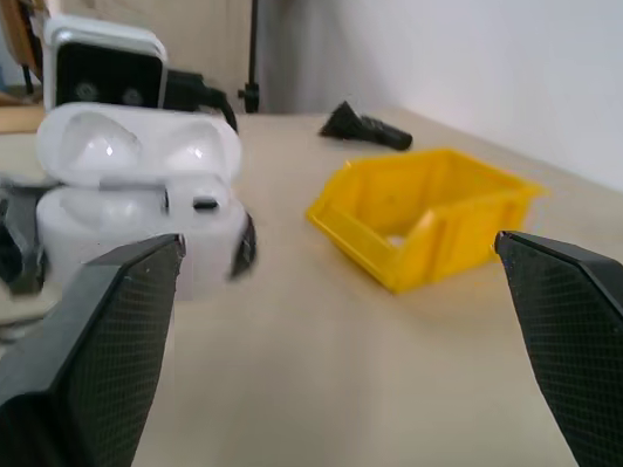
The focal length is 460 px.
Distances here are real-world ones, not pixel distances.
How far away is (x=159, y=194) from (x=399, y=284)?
0.865 feet

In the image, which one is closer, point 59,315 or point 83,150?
point 59,315

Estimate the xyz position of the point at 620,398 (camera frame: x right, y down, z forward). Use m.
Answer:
(0.043, 0.023, 0.064)

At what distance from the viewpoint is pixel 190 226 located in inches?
5.61

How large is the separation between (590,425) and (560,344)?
0.01 meters

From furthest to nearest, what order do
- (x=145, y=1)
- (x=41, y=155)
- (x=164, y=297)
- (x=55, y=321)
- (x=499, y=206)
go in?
(x=145, y=1), (x=499, y=206), (x=41, y=155), (x=164, y=297), (x=55, y=321)

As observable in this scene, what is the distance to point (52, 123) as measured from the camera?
0.509ft

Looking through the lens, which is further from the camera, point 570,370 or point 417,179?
point 417,179

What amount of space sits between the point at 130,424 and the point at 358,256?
1.052 feet

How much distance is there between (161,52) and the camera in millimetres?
195

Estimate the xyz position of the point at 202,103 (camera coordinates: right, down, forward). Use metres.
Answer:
(-0.052, -0.062, 0.219)

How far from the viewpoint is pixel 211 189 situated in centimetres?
15.5

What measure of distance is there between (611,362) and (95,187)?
5.56 inches

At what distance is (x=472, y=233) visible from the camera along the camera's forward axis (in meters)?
0.39

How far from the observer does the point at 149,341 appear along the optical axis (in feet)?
0.27

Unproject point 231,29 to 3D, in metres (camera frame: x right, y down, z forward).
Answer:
(-0.182, -0.464, 1.034)

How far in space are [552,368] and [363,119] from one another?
0.72 metres

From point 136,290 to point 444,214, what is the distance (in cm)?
30.4

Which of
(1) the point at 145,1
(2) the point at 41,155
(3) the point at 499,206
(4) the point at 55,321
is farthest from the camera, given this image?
(1) the point at 145,1

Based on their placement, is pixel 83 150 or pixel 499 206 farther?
pixel 499 206

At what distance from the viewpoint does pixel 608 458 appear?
2.60 inches

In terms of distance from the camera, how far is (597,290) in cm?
6.8

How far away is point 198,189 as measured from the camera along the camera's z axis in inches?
6.08
